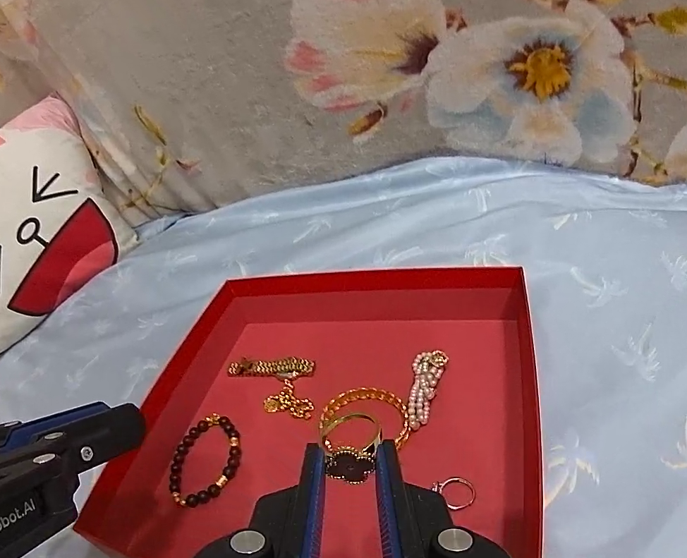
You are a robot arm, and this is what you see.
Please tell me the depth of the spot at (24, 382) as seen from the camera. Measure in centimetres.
40.8 centimetres
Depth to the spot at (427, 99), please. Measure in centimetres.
43.8 centimetres
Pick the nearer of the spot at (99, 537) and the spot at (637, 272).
The spot at (99, 537)
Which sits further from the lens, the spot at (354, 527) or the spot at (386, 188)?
The spot at (386, 188)
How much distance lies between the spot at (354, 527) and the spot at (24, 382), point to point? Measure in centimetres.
43.5 centimetres
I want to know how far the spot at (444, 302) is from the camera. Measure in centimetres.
32.8 centimetres
